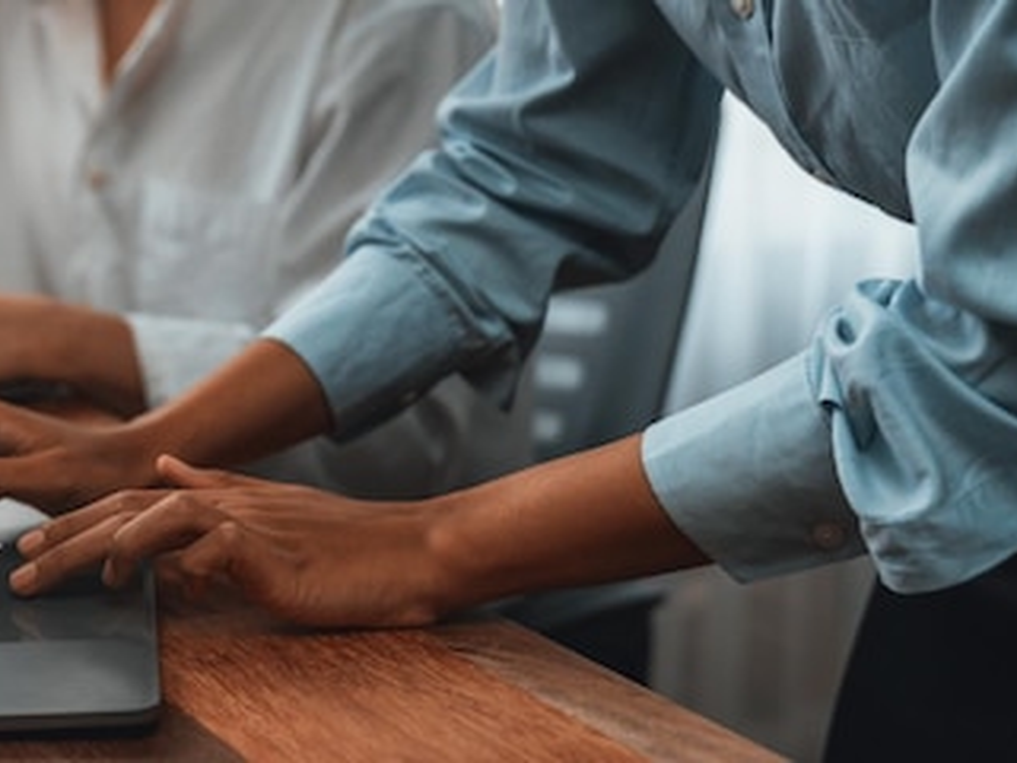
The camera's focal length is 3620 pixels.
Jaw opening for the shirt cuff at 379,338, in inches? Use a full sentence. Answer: The true width of the shirt cuff at 379,338 is 4.1 in.
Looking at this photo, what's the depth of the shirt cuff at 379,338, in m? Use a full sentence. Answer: In camera coordinates, the shirt cuff at 379,338 has a depth of 1.546 m.
